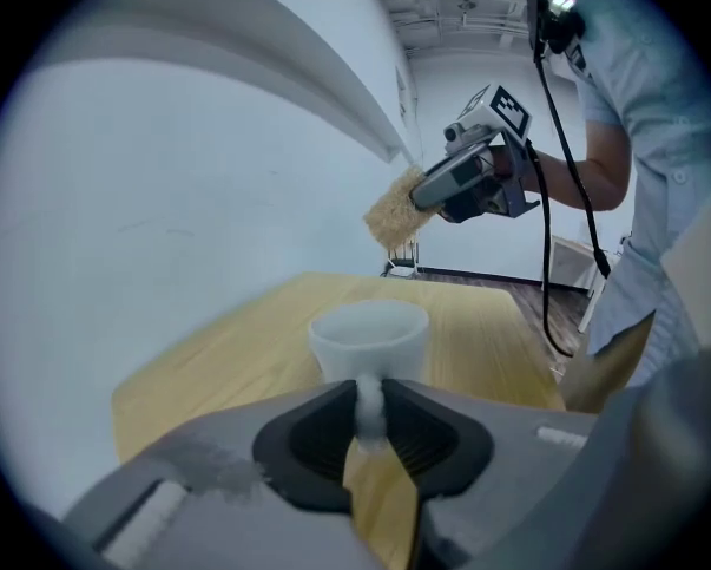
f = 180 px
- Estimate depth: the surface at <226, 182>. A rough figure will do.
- About 338 millimetres
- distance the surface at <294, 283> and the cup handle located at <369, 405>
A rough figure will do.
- About 475 millimetres
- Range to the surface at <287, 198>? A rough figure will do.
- About 521 millimetres
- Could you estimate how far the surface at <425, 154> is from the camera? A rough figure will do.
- About 1814 millimetres
